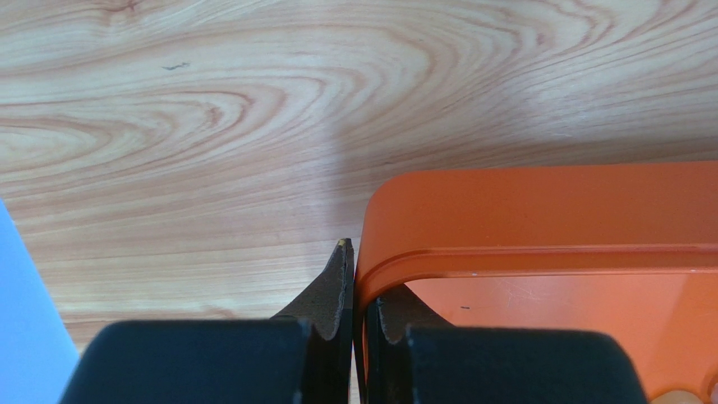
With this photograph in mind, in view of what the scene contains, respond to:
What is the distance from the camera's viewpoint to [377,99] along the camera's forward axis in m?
0.164

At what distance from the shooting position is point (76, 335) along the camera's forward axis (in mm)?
232

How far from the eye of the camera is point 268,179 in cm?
18.2

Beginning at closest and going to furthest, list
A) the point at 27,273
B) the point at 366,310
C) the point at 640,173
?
the point at 366,310, the point at 640,173, the point at 27,273

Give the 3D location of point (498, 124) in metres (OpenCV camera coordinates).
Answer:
(0.060, -0.036, 0.162)

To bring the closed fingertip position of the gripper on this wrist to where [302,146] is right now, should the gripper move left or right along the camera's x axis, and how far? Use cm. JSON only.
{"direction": "left", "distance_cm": 2.9}

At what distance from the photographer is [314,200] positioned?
183 mm

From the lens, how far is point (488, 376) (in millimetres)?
30

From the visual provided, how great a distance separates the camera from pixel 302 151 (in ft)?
0.577

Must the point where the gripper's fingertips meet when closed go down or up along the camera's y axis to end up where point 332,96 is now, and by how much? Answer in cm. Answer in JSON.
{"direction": "up", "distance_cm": 6.9}

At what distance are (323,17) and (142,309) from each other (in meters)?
0.196

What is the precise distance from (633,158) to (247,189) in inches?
7.14

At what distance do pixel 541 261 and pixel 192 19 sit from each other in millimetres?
171

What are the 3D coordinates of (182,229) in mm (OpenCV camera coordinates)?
(-99, 13, 197)

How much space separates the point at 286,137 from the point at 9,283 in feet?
0.724

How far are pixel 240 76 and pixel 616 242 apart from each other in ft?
0.519

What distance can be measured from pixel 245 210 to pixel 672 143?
0.657 ft

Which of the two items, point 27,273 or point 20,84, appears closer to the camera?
point 20,84

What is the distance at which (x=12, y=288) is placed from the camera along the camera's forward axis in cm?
23.7

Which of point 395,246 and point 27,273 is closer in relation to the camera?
point 395,246

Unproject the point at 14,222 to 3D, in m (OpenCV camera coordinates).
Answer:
(-0.202, 0.010, 0.208)

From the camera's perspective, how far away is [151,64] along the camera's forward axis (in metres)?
0.170

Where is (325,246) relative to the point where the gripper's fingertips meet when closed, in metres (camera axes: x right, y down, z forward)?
(-0.020, 0.003, 0.042)

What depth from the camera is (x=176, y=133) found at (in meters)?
0.179

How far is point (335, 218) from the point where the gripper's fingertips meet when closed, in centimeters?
4.0

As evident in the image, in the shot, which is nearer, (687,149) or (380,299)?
(380,299)

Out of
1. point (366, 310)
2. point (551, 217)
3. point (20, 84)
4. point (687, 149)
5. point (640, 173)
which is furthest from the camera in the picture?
point (20, 84)
